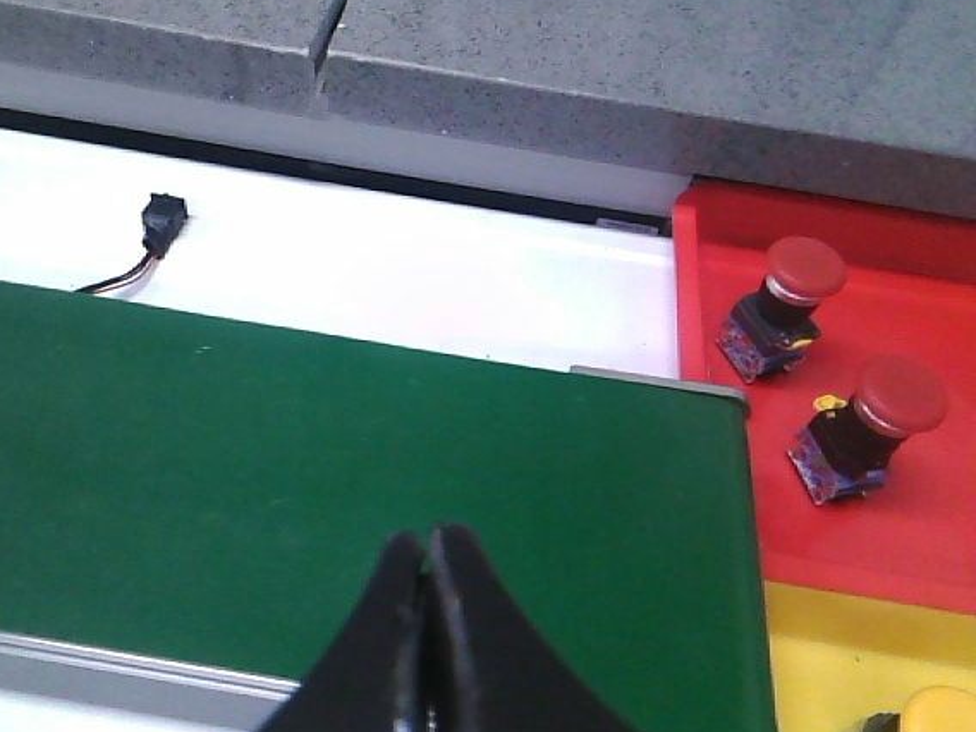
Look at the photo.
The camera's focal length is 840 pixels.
Which of the red button at (806, 265) or the yellow button at (939, 715) would a wiper moving downward from the image's top border reach sooner?
The red button.
To get the red button at (806, 265) closer to the gripper, should someone slide it right or left in the camera image?
Left.
